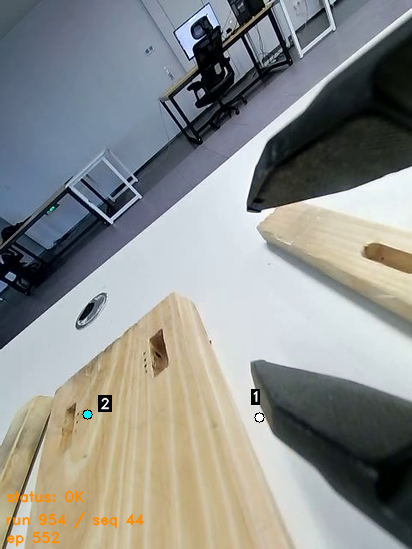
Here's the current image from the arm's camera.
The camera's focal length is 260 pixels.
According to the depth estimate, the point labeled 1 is 14.3 cm from the camera.
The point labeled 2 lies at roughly 18.5 cm from the camera.
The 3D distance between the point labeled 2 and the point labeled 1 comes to 12.6 cm.
